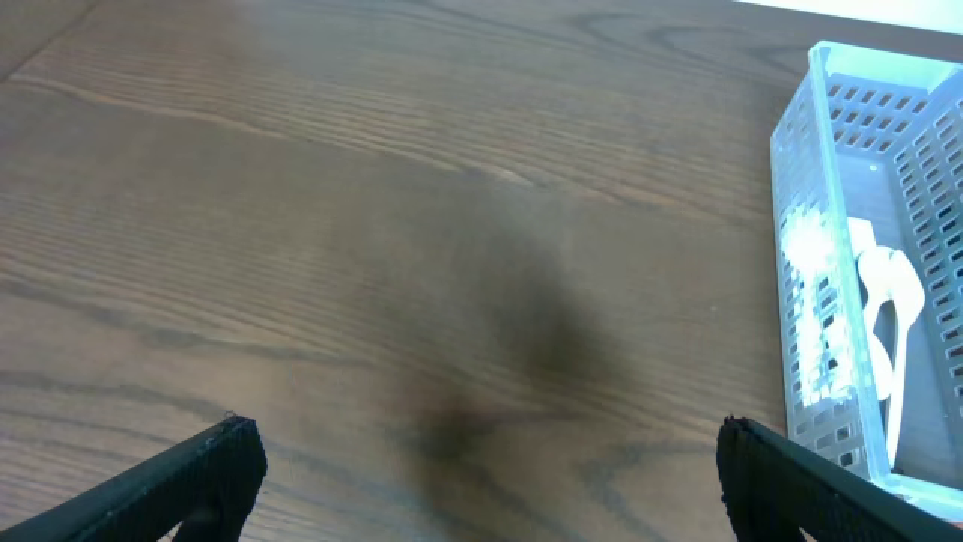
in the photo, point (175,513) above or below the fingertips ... Below.
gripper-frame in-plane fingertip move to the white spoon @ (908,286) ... 30.6 centimetres to the right, 9.1 centimetres down.
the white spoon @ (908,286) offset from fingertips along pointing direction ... 23.9 centimetres.
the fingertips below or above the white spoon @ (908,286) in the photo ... Below.
